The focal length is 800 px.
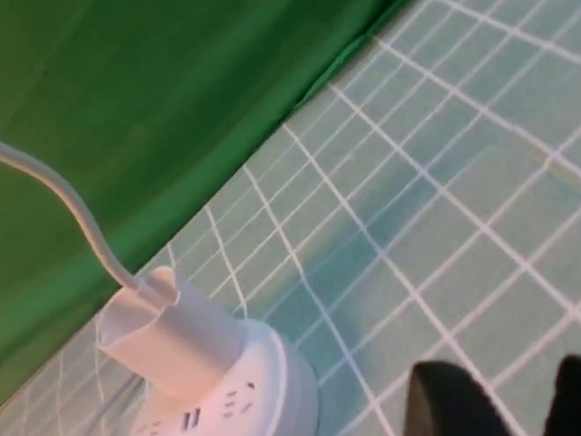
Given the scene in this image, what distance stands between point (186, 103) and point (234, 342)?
25.7 centimetres

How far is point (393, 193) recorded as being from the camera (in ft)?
1.62

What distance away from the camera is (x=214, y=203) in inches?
26.06

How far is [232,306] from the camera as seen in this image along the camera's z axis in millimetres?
544

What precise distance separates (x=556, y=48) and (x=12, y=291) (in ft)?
1.59

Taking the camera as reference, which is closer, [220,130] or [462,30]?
[462,30]

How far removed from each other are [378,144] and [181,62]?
0.610 ft

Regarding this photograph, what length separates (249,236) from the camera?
587mm

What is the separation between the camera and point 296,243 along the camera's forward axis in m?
0.54

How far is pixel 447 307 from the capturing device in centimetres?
40.5

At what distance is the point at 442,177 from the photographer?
46.8cm

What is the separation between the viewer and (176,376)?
0.45m

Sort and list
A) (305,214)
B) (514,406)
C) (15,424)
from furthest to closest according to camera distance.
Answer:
1. (15,424)
2. (305,214)
3. (514,406)

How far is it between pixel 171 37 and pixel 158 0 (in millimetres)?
30

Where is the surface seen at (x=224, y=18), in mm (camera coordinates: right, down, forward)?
(-51, -156, 621)

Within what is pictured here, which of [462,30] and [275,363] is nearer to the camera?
[275,363]

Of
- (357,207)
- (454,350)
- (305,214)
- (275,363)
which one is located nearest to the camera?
(454,350)

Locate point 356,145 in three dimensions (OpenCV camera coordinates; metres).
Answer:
(0.045, -0.049, 0.554)

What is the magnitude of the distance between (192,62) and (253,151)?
90 mm

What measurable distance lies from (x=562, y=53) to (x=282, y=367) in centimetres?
23.1

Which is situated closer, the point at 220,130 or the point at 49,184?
the point at 49,184

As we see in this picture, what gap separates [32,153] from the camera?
0.64 m

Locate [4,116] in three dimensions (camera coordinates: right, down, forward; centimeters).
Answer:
(-23.0, -8.2, 62.2)
